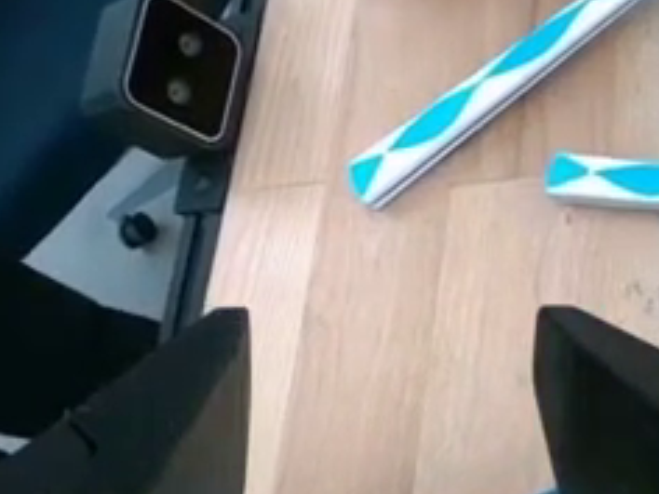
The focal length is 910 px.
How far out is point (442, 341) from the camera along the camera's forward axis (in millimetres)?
245

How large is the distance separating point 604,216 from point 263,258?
0.374ft

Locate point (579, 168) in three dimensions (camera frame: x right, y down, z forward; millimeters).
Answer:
(62, -20, 224)

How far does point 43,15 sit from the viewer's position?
3.491 feet

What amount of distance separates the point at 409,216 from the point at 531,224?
0.040m

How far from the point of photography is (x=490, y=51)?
0.265 metres

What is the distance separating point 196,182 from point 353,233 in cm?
7.7

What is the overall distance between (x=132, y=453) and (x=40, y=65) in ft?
3.413

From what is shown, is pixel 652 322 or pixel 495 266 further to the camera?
pixel 495 266

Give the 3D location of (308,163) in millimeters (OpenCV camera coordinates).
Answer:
(-7, -28, 297)

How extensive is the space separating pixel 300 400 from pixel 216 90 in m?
0.112

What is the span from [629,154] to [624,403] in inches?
6.19

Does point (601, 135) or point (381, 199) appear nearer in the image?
point (601, 135)

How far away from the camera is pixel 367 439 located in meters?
0.250

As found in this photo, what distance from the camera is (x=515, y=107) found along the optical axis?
0.832 feet

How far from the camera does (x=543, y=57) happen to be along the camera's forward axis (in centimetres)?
23.9

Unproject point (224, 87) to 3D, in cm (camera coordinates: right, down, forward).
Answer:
(-3.7, -5.6, 31.3)

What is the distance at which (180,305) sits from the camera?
316 millimetres

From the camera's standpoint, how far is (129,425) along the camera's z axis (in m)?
0.074

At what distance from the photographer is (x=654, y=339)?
0.691 ft

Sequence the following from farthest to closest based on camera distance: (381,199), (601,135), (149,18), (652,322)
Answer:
(149,18), (381,199), (601,135), (652,322)

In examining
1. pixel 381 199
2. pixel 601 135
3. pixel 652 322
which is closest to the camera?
pixel 652 322

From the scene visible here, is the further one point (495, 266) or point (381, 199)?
point (381, 199)
